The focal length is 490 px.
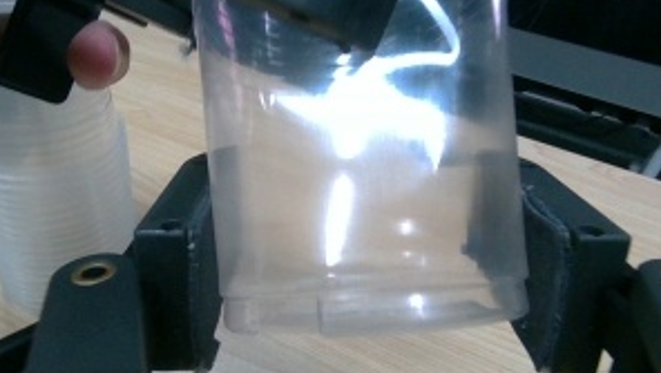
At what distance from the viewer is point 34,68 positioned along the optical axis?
0.396 ft

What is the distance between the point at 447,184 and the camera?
0.07 metres

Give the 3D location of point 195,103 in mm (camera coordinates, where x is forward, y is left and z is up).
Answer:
(444, 126, 77)

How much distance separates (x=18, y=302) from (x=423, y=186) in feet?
0.82

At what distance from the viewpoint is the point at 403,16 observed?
7.0 centimetres

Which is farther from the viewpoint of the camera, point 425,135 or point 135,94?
point 135,94

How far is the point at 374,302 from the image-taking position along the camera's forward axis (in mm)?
68

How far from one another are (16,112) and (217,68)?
150mm

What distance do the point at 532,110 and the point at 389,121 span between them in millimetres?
2073

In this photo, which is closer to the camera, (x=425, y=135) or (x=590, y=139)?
(x=425, y=135)

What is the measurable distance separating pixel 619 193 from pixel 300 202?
441 mm

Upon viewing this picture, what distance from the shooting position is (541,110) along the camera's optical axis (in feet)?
6.48

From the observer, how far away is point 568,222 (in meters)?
0.07

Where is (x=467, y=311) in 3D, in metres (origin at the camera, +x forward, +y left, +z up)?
(0.071, -0.019, -0.018)

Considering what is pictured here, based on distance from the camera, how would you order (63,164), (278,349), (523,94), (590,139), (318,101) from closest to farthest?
1. (318,101)
2. (63,164)
3. (278,349)
4. (590,139)
5. (523,94)

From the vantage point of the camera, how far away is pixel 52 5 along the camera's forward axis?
0.12m

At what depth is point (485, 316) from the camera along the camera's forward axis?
7.3cm
